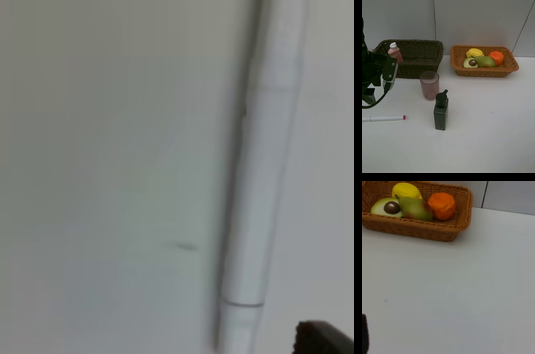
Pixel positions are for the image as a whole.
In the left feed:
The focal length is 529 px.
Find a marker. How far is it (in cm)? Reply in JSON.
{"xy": [262, 191], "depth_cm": 18.3}
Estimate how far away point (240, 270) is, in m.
0.194
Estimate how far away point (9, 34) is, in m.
0.172
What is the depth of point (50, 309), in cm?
21.1
